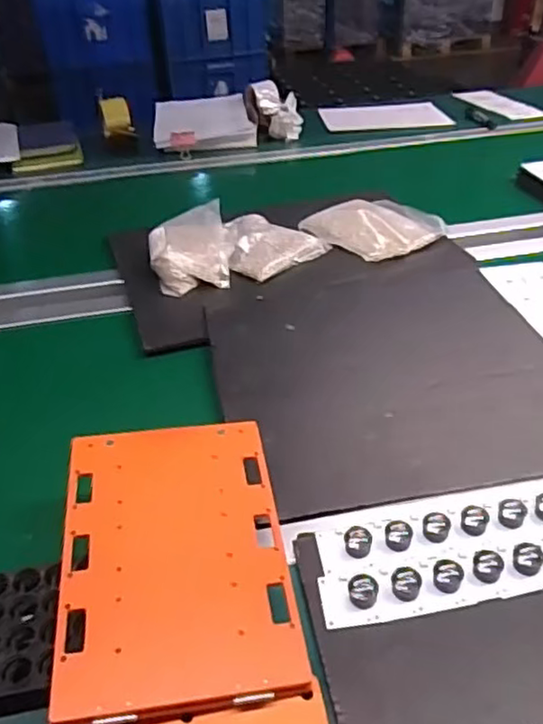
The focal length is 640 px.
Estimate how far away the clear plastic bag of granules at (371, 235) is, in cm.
97.6
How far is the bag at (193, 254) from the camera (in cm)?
90.8
